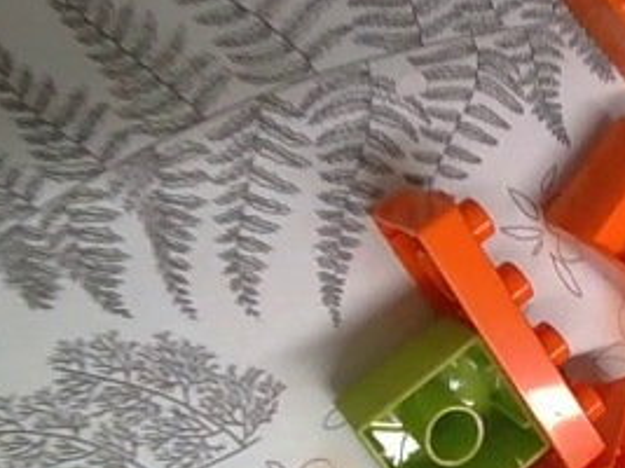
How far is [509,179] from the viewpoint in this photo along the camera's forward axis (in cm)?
20.6

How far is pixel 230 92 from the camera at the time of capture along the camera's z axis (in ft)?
0.625

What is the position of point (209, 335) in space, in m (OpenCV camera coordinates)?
(-0.020, 0.021, 0.197)

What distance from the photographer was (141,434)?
196 mm

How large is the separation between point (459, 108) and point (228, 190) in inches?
2.12

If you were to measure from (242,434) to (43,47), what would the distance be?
88mm

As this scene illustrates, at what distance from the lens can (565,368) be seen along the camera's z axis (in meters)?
0.217

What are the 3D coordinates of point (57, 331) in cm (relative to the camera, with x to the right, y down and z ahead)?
(-4.9, 1.9, 19.0)

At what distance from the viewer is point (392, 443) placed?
0.191 metres

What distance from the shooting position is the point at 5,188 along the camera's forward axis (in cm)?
18.4

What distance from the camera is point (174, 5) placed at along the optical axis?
0.610ft

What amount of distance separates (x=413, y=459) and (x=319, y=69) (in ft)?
0.277

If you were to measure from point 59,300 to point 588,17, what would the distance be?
0.419 feet

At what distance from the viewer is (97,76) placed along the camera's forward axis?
0.185 m

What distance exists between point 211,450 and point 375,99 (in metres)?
0.082

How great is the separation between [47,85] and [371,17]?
0.066 m

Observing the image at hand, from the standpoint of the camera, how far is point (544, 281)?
0.696 feet

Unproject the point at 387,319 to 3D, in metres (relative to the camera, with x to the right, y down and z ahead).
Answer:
(0.017, 0.019, 0.205)
